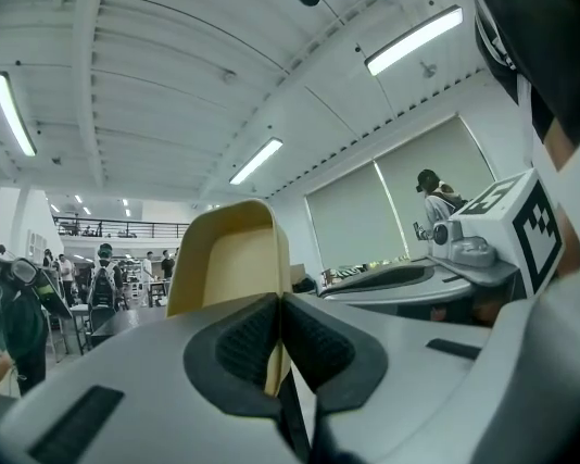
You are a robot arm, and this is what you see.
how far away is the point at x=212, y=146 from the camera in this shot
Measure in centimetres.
About 221.6cm from the camera.
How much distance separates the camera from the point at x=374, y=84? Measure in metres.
Somewhere near 1.649m.
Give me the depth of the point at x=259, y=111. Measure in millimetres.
Depth: 1770mm.
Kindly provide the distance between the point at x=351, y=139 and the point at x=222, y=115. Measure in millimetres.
roughly 2436mm
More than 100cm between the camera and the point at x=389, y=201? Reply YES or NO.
YES
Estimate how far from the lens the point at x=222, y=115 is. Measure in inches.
Close to 67.9in.
